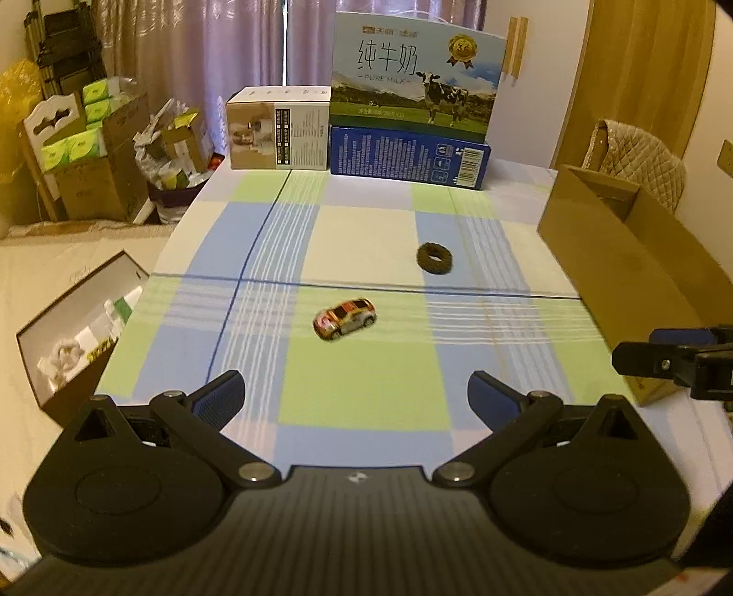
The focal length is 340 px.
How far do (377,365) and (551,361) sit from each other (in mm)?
196

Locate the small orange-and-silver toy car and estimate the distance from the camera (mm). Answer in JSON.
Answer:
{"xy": [345, 317], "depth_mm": 334}

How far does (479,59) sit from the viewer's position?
1.390 feet

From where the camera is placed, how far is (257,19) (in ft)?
3.523

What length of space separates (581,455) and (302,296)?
0.337m

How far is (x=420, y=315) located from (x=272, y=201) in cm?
29.4

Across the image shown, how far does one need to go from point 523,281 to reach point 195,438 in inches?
17.24

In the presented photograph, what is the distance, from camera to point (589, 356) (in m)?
0.333

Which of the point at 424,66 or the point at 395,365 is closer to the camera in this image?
the point at 395,365

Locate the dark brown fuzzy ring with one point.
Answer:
[434, 258]

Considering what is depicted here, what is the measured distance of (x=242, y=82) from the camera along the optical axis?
1.297m

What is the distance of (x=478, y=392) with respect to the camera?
0.402ft

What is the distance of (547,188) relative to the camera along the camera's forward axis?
0.645 metres

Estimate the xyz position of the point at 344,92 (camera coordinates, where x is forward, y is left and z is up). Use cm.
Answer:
(48.1, 2.1, 31.5)

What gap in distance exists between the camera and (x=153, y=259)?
2.587 feet

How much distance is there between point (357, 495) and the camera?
0.176ft

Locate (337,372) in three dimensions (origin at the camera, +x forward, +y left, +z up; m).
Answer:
(0.309, 0.018, -0.075)

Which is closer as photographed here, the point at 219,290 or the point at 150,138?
the point at 219,290

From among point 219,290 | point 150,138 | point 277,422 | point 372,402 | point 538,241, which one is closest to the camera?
point 277,422
